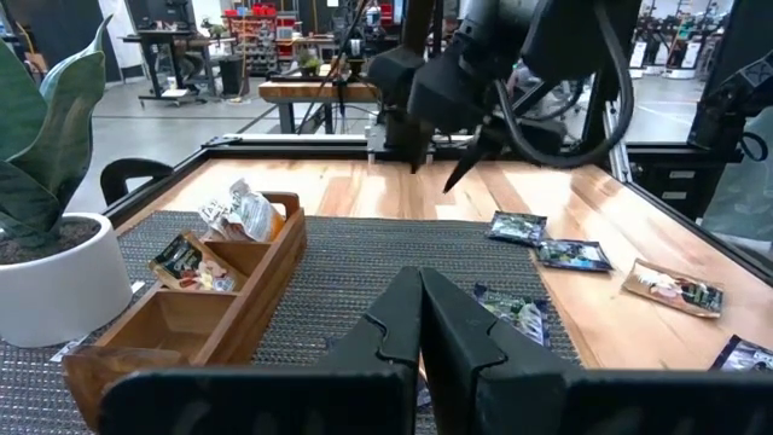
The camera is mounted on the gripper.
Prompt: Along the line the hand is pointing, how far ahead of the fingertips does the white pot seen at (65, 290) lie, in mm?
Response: 168 mm

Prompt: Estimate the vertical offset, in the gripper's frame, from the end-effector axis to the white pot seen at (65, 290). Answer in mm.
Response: Down by 98 mm

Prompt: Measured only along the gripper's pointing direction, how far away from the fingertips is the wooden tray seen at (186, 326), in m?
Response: 0.165 m

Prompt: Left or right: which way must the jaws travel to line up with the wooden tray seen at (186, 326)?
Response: Left

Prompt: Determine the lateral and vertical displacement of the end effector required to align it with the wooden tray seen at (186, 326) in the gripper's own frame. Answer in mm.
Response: Left by 172 mm, down by 129 mm

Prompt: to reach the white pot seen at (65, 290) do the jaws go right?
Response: No

